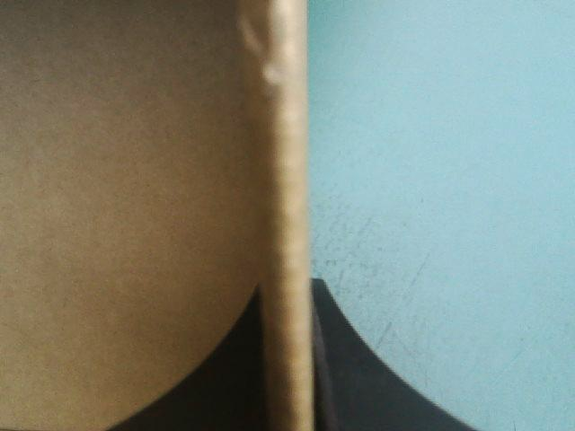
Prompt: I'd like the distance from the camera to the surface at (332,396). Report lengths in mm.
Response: 69 millimeters or so.

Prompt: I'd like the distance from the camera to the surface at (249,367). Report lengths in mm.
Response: 78 millimeters or so.

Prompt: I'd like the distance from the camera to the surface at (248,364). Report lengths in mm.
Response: 79 millimeters or so.

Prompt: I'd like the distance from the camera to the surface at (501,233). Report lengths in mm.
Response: 311 millimeters or so.

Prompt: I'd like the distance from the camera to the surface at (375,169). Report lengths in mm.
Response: 319 millimeters or so.

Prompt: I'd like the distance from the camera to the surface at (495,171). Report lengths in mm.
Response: 321 millimeters or so.

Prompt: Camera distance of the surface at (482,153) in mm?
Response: Roughly 324 millimeters from the viewpoint.

